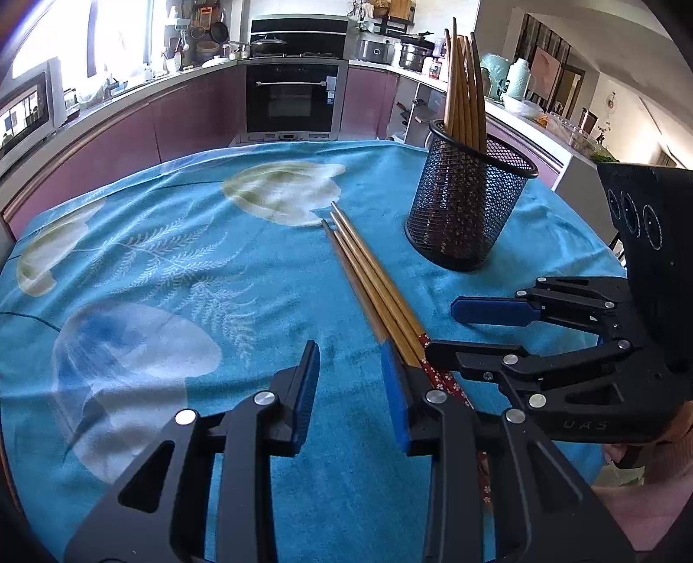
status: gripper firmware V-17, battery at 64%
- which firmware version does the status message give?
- the gripper firmware is V-17.
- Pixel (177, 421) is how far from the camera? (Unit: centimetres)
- The estimated depth of pixel (177, 421) from the camera is 6.0 centimeters.
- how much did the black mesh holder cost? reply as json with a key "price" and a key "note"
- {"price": null, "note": "can't tell the price from a photo"}
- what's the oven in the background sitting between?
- purple kitchen cabinets
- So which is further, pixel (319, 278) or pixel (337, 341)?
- Of pixel (319, 278) and pixel (337, 341), the camera is farther from pixel (319, 278).
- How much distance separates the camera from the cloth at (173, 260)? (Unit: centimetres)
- The range from the camera to the cloth at (173, 260) is 17.2 centimeters.
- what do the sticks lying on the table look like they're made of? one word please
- wood
